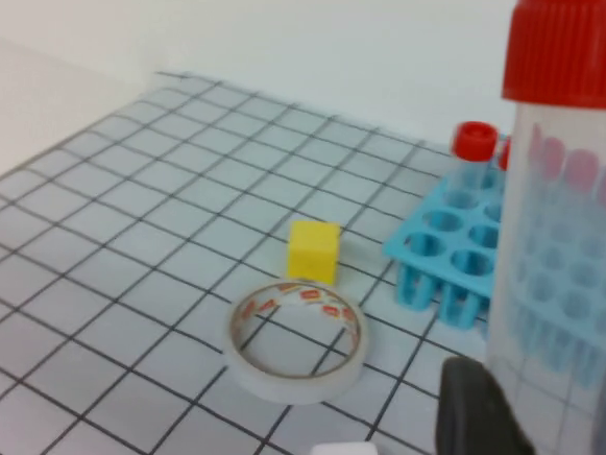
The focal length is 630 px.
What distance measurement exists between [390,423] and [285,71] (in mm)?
369

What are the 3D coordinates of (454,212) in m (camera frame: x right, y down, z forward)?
(0.101, -0.010, 0.424)

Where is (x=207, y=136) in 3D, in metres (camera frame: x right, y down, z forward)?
(-0.086, -0.082, 0.566)

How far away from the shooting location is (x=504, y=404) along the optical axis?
0.095 metres

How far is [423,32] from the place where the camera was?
529 millimetres

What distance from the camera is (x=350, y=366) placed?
369 mm

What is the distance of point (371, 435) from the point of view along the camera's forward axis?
0.348 meters

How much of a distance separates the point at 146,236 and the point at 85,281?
2.32 inches

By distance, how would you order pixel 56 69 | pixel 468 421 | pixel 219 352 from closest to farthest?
pixel 468 421
pixel 219 352
pixel 56 69

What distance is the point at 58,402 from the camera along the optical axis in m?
0.343

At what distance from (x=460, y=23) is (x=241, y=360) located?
326 millimetres

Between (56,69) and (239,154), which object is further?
(56,69)

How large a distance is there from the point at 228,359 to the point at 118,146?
259 millimetres

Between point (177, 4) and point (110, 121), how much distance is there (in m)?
0.140

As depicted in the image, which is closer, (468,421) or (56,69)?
(468,421)

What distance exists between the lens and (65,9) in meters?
0.687

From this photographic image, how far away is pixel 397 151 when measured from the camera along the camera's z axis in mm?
565

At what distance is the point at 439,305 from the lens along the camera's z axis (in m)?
0.423

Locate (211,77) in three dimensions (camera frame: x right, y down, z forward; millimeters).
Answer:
(-95, -155, 650)

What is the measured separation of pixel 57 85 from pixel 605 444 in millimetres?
631

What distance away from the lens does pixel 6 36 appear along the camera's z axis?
747mm

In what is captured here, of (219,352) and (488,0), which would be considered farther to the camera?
(488,0)

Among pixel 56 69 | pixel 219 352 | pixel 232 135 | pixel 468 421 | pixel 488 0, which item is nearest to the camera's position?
pixel 468 421
